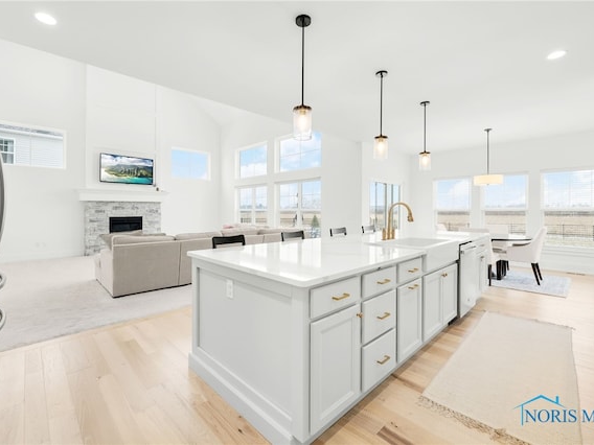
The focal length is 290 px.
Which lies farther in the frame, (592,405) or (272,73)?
(272,73)

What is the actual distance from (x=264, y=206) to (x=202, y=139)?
128 inches

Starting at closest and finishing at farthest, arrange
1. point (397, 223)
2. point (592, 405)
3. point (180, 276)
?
point (592, 405), point (180, 276), point (397, 223)

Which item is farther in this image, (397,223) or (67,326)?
(397,223)

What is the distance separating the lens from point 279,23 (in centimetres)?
238

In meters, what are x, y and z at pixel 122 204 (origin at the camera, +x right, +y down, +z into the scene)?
(-4.62, -0.49, 7.79)

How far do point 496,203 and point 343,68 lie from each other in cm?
546

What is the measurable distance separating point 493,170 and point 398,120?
3.21 meters

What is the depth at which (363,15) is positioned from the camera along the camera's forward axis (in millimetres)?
2283

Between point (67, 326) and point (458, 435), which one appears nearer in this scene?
point (458, 435)

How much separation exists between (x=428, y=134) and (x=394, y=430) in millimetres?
5461

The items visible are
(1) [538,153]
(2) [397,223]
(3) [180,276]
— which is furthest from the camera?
(2) [397,223]

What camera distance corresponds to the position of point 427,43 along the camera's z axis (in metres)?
2.64

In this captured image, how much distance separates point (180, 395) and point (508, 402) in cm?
206

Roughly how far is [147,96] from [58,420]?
873 cm

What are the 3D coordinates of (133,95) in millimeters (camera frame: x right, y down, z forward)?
(-4533, -3521, 8134)

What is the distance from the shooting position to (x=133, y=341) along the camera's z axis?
2.63 metres

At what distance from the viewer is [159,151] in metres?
8.62

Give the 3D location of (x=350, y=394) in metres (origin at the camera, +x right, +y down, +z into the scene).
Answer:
(0.30, 0.95, 1.62)

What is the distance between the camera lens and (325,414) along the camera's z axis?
1.48 m

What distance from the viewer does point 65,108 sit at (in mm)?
7041

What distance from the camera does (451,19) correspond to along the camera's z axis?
2318mm

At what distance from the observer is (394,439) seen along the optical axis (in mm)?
1530
